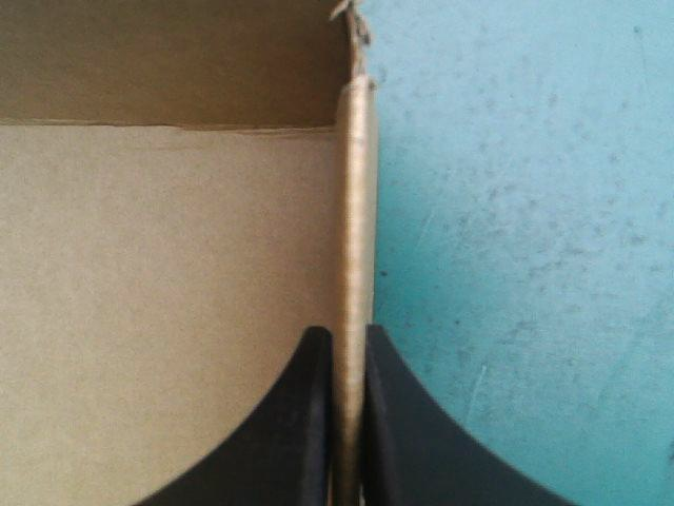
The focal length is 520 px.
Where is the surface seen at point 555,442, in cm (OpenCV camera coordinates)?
(7.8, 7.6, 18.6)

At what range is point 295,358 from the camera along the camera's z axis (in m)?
0.102

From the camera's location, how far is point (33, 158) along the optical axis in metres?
0.187

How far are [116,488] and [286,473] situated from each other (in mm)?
168

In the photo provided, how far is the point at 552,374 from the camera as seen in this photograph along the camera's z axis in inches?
7.23

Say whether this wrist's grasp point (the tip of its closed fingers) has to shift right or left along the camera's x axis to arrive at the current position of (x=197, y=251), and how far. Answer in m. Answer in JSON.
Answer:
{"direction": "left", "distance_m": 0.050}

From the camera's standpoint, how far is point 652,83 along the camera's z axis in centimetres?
17.1

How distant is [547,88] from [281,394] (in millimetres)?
138

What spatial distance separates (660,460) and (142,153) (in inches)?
8.29

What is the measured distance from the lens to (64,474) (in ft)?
0.658

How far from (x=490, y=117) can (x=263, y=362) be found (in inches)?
4.57

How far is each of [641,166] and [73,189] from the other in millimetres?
195

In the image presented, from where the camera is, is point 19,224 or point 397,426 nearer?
point 397,426

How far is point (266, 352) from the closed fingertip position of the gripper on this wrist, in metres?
0.070

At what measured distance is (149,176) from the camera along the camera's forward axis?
0.183 metres

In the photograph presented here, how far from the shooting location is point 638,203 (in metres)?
0.175

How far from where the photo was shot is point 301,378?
9.4 centimetres

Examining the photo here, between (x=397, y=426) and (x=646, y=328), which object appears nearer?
(x=397, y=426)

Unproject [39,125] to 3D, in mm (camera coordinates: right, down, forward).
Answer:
(-104, -36, 185)

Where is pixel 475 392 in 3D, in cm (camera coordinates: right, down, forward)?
(5.0, 5.9, 18.7)

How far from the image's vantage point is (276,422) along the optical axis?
3.15 inches

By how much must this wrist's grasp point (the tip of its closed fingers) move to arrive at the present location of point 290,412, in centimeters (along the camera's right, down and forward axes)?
(-0.9, -0.3, -3.9)

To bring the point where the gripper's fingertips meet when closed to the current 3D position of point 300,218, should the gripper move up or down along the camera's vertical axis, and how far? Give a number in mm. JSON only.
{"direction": "up", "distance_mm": 36}

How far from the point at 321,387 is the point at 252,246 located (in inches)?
3.85
